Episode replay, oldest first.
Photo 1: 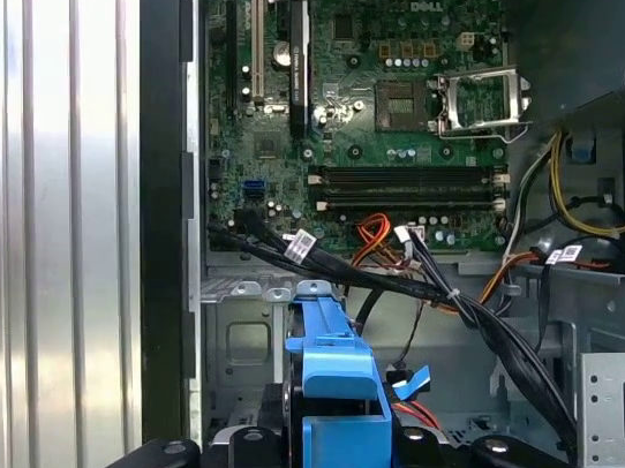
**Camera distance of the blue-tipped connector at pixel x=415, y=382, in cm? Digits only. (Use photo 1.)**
21.9

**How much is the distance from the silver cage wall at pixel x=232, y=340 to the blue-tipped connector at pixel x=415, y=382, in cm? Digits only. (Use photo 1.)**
20.0

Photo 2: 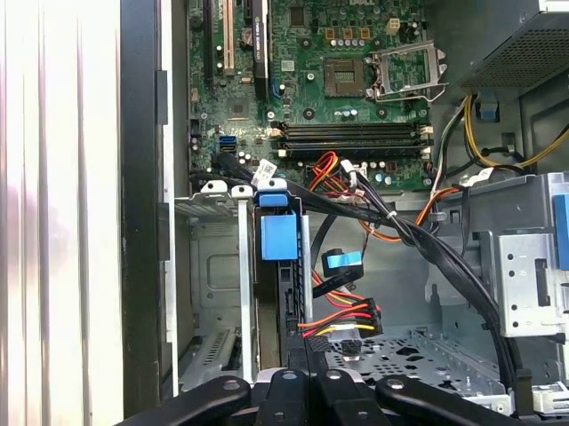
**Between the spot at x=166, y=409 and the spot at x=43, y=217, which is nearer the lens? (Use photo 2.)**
spot at x=166, y=409

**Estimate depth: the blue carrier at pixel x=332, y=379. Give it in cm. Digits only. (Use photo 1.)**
11.5

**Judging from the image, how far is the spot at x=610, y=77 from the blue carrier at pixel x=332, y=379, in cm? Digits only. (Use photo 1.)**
26.3

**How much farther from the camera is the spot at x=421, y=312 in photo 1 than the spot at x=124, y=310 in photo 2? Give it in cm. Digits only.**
20.9

